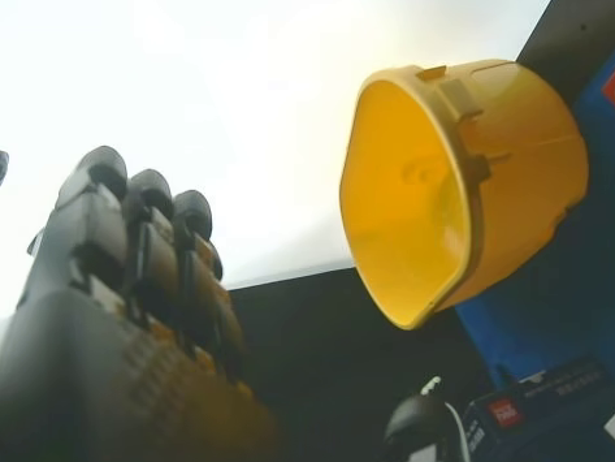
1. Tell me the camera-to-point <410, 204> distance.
488 millimeters
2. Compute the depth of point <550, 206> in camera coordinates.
325 millimeters
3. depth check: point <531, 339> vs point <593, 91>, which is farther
point <531, 339>
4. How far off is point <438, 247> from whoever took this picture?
482 millimeters
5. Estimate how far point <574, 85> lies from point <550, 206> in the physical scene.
99 millimeters
